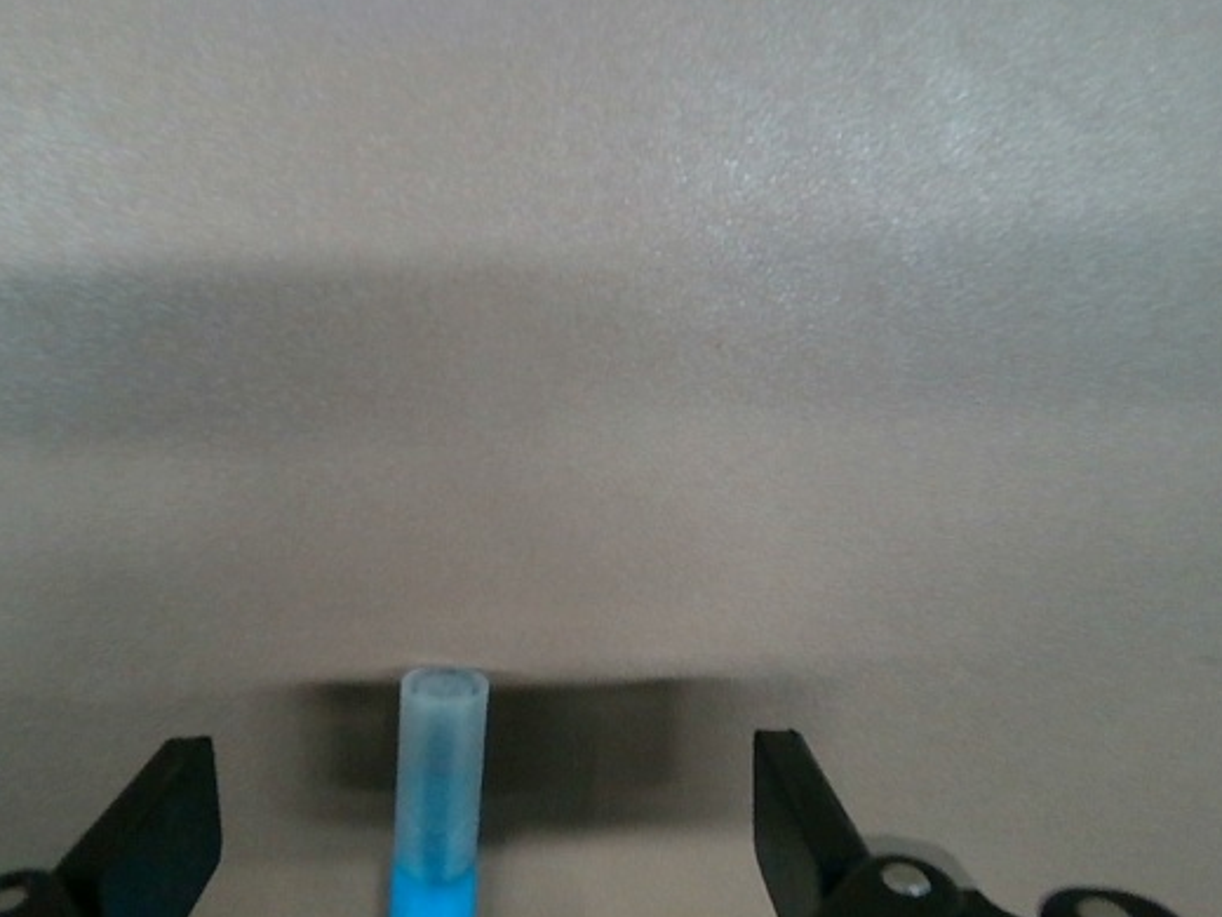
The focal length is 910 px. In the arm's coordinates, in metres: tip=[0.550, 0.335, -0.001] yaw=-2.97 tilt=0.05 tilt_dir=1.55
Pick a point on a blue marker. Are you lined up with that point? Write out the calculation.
Blue marker: pixel (442, 701)
Where the gripper would land: (486, 748)
Error right in the picture ≈ -0.007 m
Error up in the picture ≈ 0.011 m
Picture right, in the arm's axes = (cos(yaw), sin(yaw)) = (cos(-2.97), sin(-2.97)) = (-0.985, -0.171)
Picture up, in the arm's axes = (-sin(yaw), cos(yaw)) = (0.171, -0.985)
Move = error right × picture right + error up × picture up = -0.007 × (-0.985, -0.171) + 0.011 × (0.171, -0.985) = (0.009, -0.010) m
Goal = tip + move = (0.550, 0.335) + (0.009, -0.010) = (0.559, 0.325) m
Length of the move = √(0.009² + (-0.010)²) = 0.013 m
Lined up (within 0.02 m)? 0.013 < 0.02, so yes
